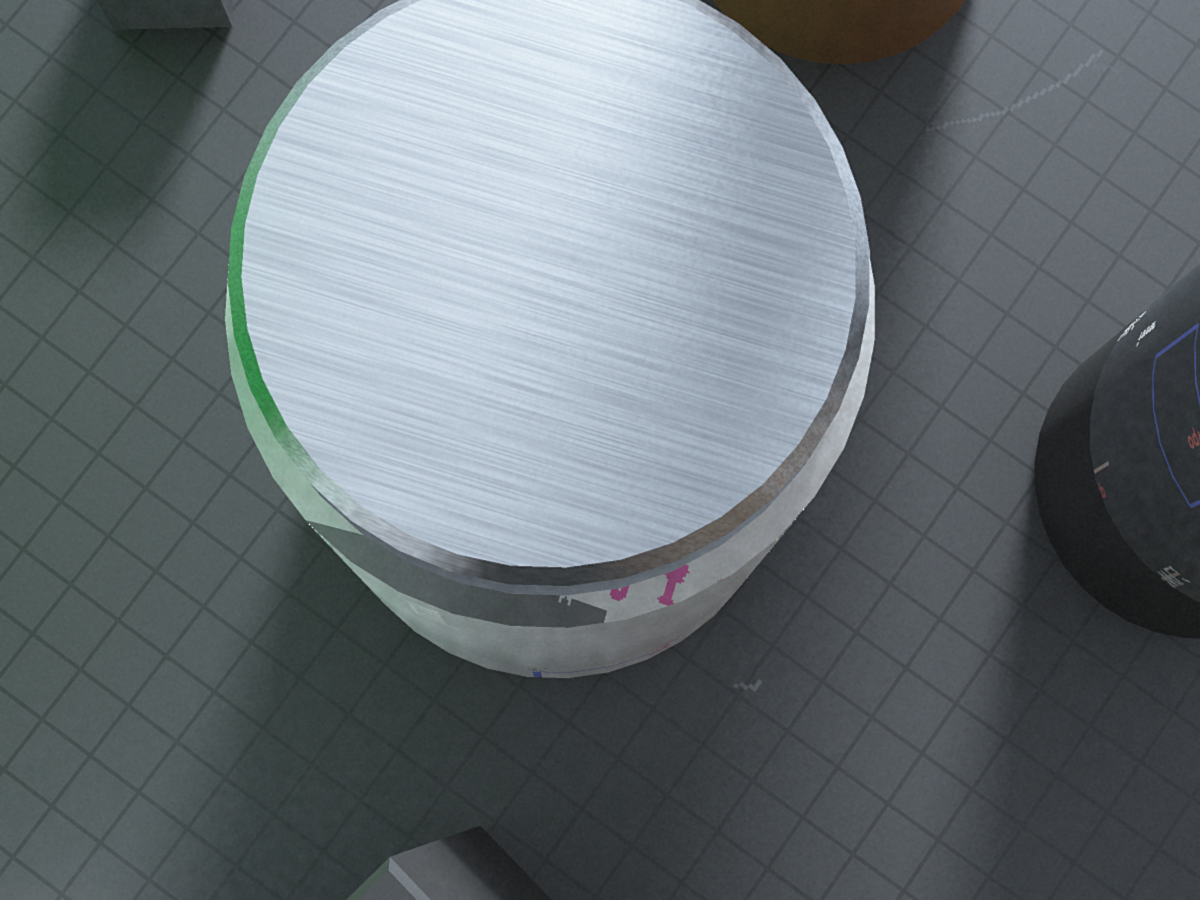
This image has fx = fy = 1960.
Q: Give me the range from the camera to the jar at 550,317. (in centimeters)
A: 23.5
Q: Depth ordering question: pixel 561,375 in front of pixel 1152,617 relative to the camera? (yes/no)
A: yes
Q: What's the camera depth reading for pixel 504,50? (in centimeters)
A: 24.1
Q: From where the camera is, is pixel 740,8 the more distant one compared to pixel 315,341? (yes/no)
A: yes
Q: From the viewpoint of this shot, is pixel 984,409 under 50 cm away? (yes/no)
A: yes
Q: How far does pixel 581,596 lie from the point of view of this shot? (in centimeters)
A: 24.6
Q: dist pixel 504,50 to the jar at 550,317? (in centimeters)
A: 3.4
